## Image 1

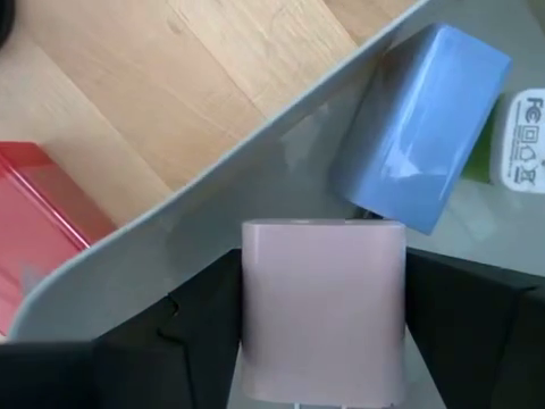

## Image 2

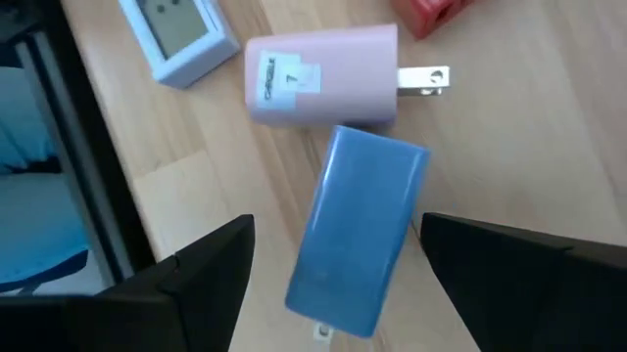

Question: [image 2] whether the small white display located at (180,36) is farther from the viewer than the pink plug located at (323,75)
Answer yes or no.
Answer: Yes

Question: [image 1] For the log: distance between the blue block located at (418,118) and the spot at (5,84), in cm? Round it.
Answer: Around 15 cm

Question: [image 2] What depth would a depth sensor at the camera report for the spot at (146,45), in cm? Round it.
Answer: Around 13 cm

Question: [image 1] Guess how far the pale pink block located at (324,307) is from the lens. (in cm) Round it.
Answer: Around 8 cm

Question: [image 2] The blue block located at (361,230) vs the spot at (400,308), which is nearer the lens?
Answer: The blue block located at (361,230)

